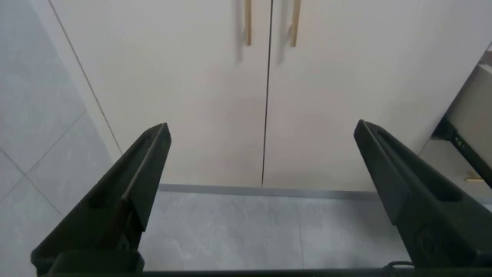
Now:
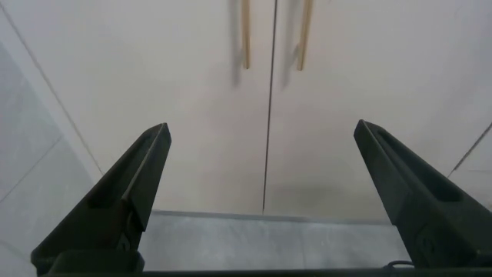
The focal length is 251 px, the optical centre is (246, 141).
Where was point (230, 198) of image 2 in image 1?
[232, 170]
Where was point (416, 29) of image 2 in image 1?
[388, 12]
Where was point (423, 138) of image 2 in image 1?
[401, 110]
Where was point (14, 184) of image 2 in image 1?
[49, 146]
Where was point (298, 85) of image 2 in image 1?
[292, 62]
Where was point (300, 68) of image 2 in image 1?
[293, 46]
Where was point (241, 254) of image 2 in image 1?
[241, 225]
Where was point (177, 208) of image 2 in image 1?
[184, 182]
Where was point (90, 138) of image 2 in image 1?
[110, 112]
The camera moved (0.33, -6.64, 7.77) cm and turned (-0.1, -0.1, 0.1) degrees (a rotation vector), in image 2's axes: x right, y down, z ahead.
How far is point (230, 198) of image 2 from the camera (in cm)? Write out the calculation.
Match in image 1: (232, 170)
Lens distortion: small
Corrected for the turn = (232, 170) rotated by (0.1, 0.1, -0.1) degrees = (232, 170)
Shift in y = 170 − 198 = -28 px
Pixels from centre = 170 − 141 = 29 px
Depth = (focal length × move down − pixels from centre × move ahead) / shift = (251 × (-6.64) − 29 × 7.77) / (-28) = (-1666.64 − 225.33) / (-28) = -1891.97 / (-28) = 67.6 cm
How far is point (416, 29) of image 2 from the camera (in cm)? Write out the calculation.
Match in image 1: (388, 12)
Lens distortion: small
Corrected for the turn = (388, 12) rotated by (0.1, 0.1, -0.1) degrees = (388, 11)
Shift in x = 388 − 416 = -28 px
Pixels from centre = 388 − 246 = 142 px
Depth = (focal length × move right − pixels from centre × move ahead) / shift = (251 × 0.33 − 142 × 7.77) / (-28) = (82.83 − 1103.34) / (-28) = -1020.51 / (-28) = 36.4 cm
